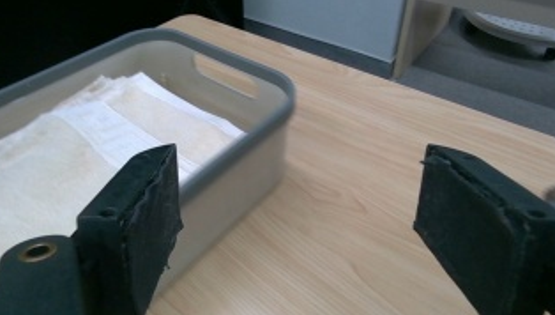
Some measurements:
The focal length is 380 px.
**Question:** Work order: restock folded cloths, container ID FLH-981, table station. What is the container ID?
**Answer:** The container ID is FLH-981.

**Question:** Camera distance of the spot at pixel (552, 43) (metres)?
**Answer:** I'd estimate 1.497 meters.

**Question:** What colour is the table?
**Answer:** Light wood brown

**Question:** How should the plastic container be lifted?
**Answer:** Hold it by its handle cutouts and keep it level so the contents stay inside.

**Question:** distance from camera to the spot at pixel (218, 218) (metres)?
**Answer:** Roughly 0.270 meters.

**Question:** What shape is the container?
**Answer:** It is roughly rectangular with rounded corners.

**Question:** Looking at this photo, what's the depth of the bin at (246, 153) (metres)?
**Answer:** That's 0.255 meters.

